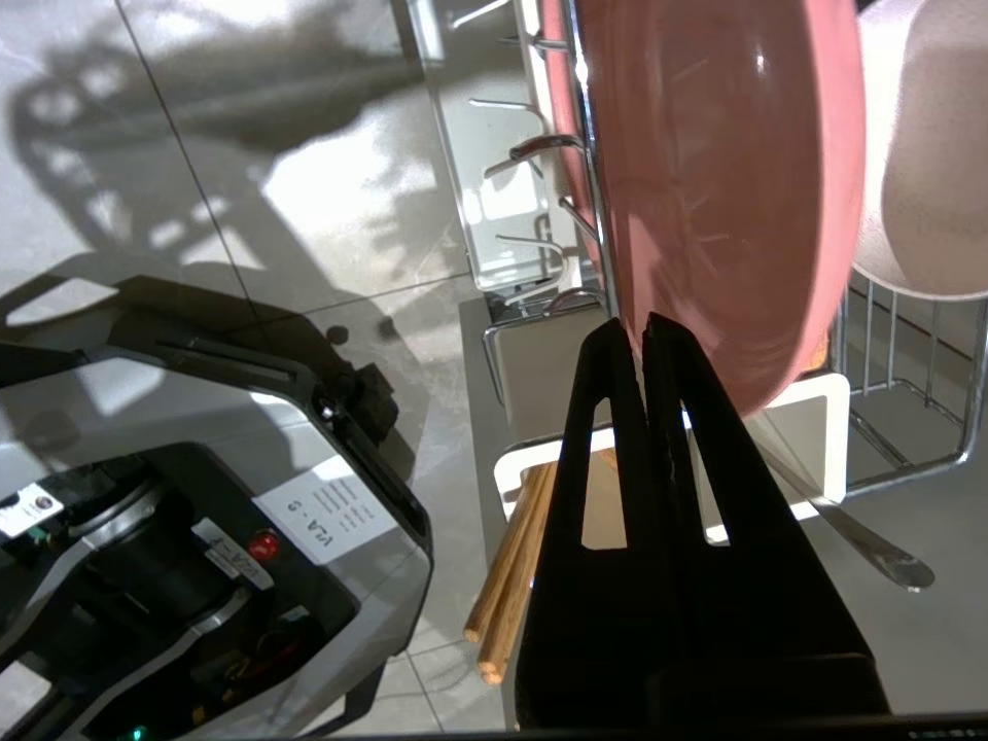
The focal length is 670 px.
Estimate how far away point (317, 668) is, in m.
0.748
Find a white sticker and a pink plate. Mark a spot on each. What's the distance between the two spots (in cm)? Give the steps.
White sticker: pixel (322, 505), depth ~ 64.7 cm
Pink plate: pixel (766, 204), depth ~ 16.6 cm
Gap across the image ~ 33.9 cm
Depth gap = 64.7 - 16.6 = 48.1 cm
Straight-line distance = sqrt(gap across the image**2 + depth gap**2) = sqrt(33.9**2 + 48.1**2) = 58.8 cm
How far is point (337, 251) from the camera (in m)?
0.792
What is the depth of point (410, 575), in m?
0.703
